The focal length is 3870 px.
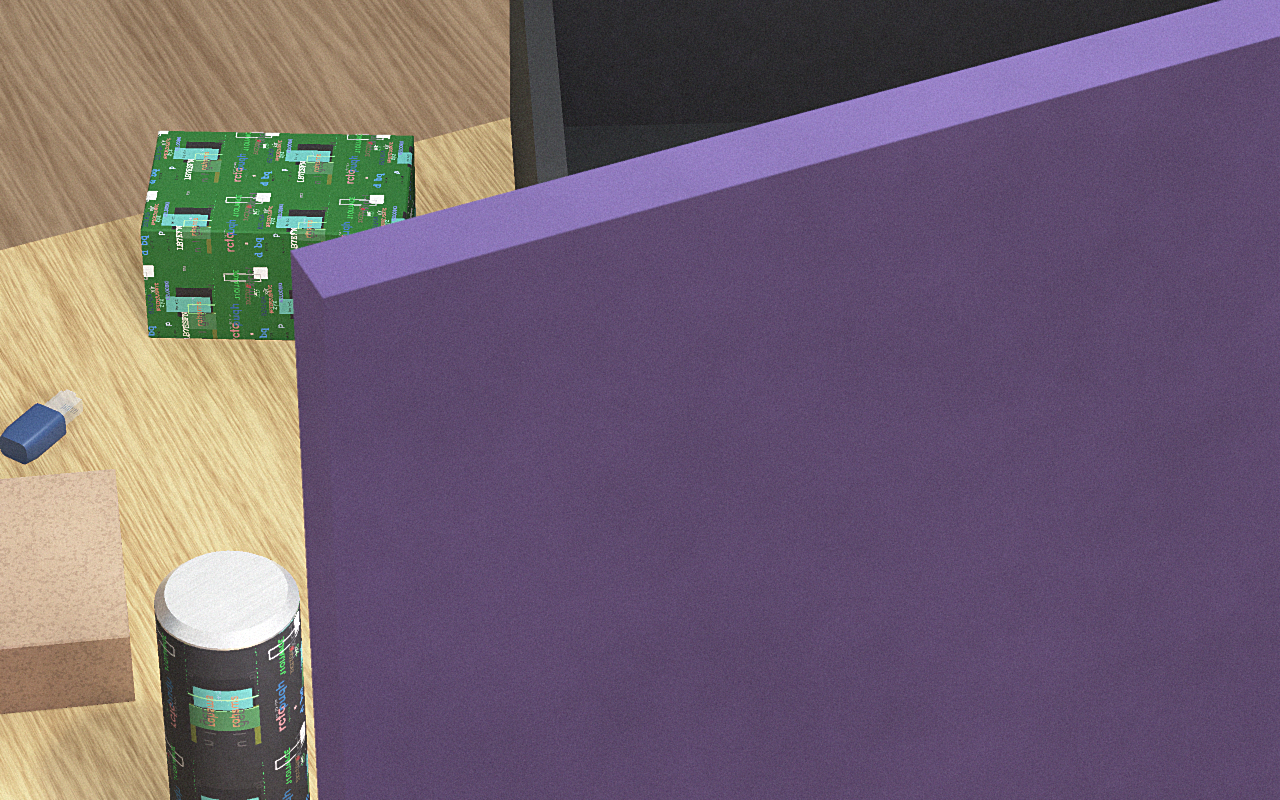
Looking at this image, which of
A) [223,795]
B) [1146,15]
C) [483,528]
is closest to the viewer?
[483,528]

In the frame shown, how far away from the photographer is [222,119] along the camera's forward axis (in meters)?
3.11

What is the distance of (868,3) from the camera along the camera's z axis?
184.2 cm

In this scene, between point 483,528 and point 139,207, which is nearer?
point 483,528

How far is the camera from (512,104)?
6.045 feet

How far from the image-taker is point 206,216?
171.6 cm

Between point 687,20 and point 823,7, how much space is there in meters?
0.07

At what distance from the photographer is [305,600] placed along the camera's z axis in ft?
5.28

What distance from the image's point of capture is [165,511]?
165.3cm

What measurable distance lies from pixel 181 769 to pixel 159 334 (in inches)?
13.62

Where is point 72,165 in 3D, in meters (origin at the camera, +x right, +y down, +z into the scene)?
(-0.449, -0.185, 3.061)

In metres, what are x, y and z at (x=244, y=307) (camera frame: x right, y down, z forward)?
(-0.177, -0.041, 1.734)

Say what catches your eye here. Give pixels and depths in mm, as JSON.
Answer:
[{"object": "plug", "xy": [40, 427], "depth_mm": 1675}]

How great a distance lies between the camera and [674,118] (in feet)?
6.16

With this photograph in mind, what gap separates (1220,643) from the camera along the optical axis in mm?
1109

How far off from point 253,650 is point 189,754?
0.06 m

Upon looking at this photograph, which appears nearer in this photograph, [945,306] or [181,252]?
[945,306]

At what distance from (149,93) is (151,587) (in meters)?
1.57
